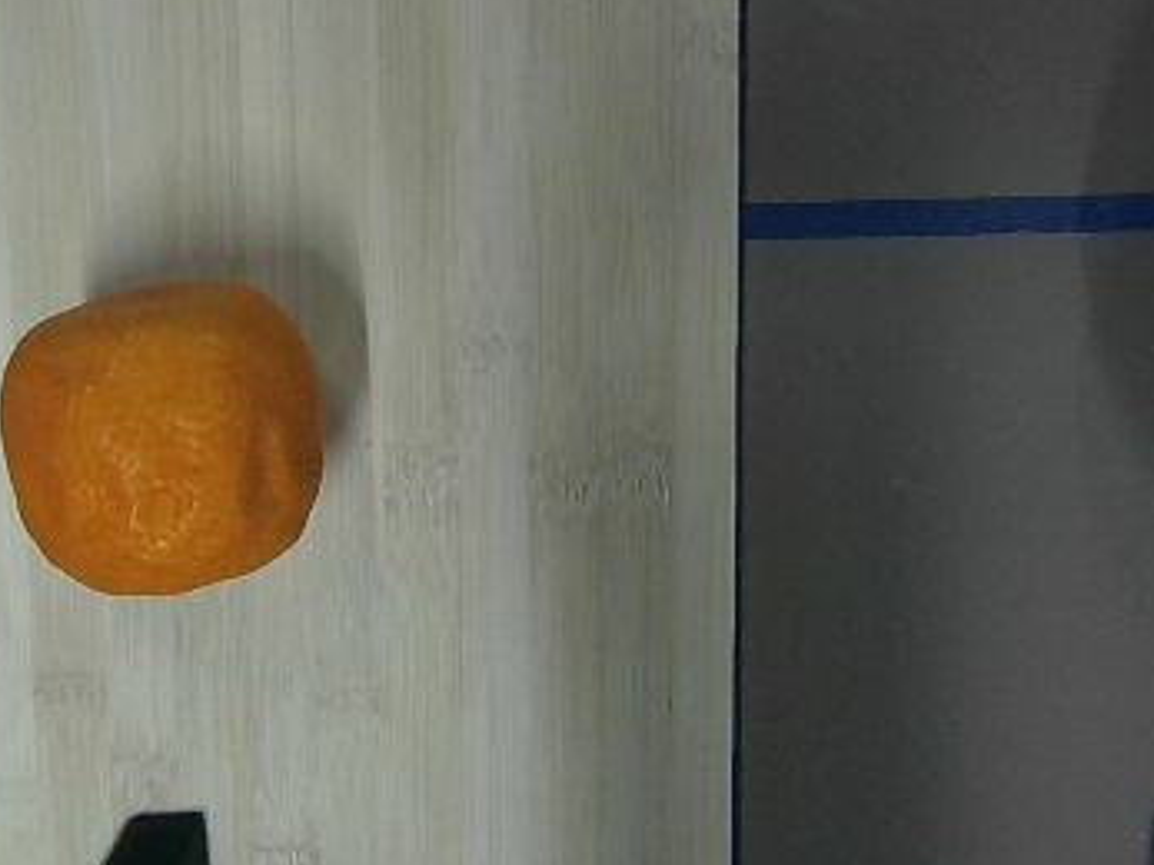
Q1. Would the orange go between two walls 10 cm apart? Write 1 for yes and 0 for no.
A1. 1

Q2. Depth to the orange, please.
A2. 34.4 cm

